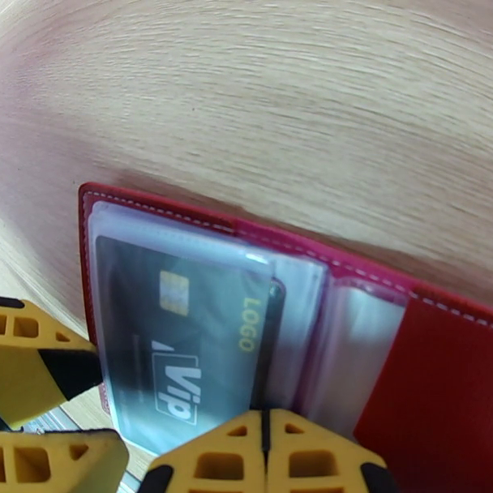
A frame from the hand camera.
What lateral offset separates the grey credit card from the gripper's fingertips, in cm?
Answer:
left 2.3 centimetres
Determine the axial distance between the fingertips and the grey credit card. (Unit: cm)
Answer:
1.0 centimetres
how far is the hand from the card holder at x=435, y=392 at the finger tips
(Unit: cm)
Answer:
4.7 centimetres
To have my jaws aim straight at the grey credit card, which way in my camera view: up or down?
Answer:
up
